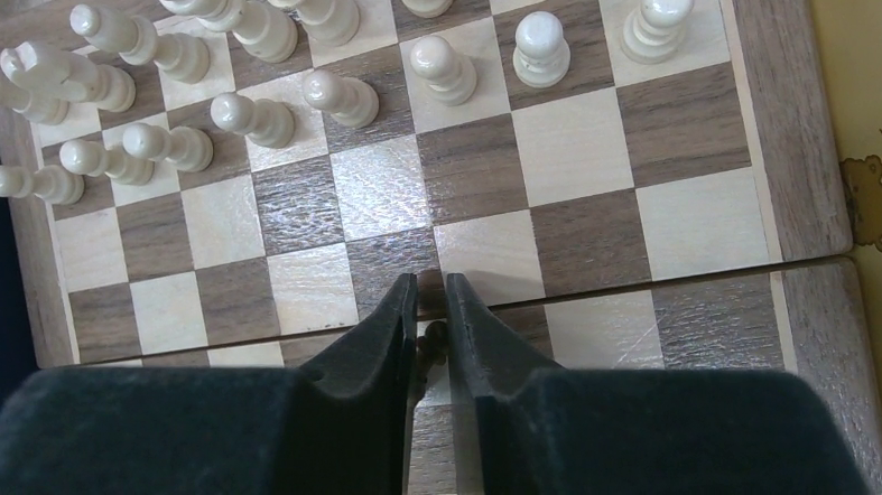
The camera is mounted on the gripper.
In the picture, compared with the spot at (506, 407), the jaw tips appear higher.
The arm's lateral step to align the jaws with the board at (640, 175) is 60 mm right.
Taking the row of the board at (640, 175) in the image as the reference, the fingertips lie below it.
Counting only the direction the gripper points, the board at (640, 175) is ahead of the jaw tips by 18 mm.
